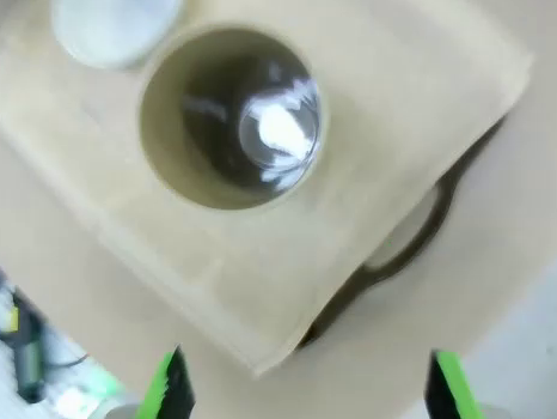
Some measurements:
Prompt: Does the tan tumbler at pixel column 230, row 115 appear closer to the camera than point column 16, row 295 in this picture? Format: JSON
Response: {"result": true}

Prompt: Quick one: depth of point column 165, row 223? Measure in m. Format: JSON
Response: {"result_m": 0.357}

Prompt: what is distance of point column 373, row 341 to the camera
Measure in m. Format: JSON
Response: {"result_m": 0.365}

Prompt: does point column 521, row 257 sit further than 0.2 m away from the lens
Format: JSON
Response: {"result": true}

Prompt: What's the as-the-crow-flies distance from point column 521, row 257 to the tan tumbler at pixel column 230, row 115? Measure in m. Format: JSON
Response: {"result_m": 0.271}

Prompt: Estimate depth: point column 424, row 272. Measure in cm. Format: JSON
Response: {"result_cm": 34.7}

